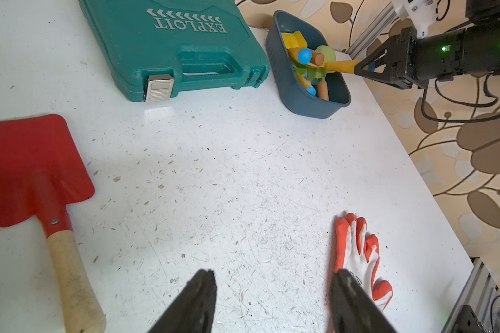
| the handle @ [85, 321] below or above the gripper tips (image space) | Below. |
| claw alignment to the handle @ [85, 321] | Left by 14cm, down by 8cm. |
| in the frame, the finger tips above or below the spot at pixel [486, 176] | Below. |
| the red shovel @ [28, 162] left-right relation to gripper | Left. |
